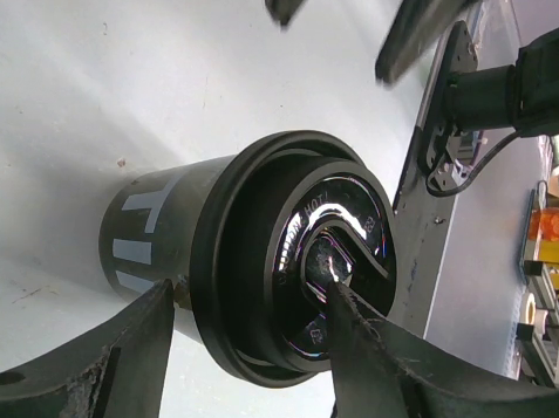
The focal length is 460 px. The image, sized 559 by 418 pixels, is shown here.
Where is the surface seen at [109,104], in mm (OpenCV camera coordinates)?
(-76, -47, 204)

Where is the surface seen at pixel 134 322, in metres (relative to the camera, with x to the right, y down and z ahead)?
(-0.035, 0.027, 0.105)

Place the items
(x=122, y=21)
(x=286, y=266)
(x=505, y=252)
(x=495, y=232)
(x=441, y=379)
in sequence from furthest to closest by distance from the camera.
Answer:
(x=505, y=252) → (x=495, y=232) → (x=122, y=21) → (x=286, y=266) → (x=441, y=379)

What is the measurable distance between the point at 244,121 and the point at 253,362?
0.167 m

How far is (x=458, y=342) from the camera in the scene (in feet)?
1.830

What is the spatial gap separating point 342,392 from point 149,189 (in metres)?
0.104

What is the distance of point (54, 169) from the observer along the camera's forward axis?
7.23 inches

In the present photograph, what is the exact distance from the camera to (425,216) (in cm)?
47.4

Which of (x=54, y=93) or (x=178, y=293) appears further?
(x=54, y=93)

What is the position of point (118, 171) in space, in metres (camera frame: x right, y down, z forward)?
(-0.074, -0.017, 0.207)

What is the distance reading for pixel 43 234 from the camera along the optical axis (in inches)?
7.06

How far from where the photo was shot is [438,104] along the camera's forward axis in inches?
18.88

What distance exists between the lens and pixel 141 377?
0.104 meters

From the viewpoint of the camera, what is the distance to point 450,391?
0.065 metres

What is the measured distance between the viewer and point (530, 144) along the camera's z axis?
2.770 feet

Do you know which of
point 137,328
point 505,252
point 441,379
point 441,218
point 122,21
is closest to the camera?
point 441,379

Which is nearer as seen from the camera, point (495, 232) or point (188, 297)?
point (188, 297)

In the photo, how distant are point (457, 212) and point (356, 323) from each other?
47.9 cm

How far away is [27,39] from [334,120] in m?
0.221

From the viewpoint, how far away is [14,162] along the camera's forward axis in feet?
0.562

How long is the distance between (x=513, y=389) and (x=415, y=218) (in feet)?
1.317

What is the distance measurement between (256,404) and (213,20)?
22.8cm
